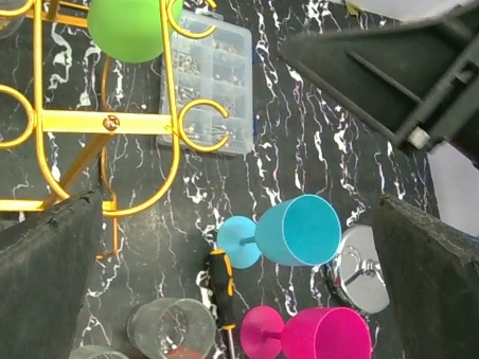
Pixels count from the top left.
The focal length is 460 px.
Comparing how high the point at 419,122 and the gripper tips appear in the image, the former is higher.
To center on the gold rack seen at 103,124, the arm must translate left.
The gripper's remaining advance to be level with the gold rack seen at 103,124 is 3.7 inches.
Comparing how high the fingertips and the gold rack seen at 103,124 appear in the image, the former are lower.
